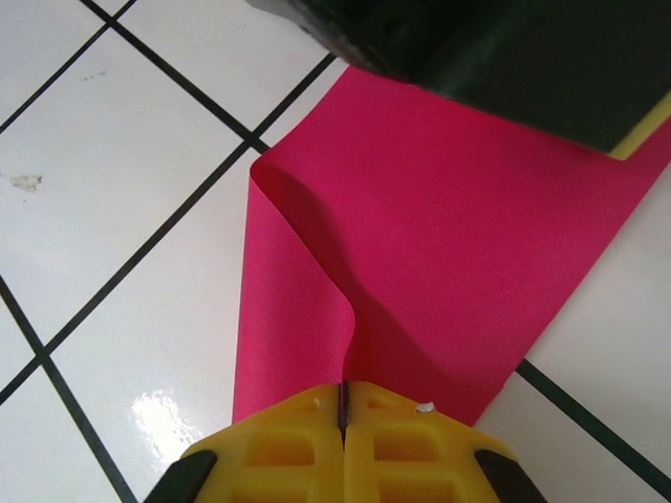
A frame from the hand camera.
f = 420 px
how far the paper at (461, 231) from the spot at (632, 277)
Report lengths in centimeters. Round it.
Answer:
They're about 4 cm apart.
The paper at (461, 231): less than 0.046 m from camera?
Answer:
nope
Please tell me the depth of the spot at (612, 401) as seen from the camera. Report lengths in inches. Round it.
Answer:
Close to 4 in.
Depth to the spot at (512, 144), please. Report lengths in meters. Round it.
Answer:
That's 0.11 m.
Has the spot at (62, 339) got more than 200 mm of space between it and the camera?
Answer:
nope
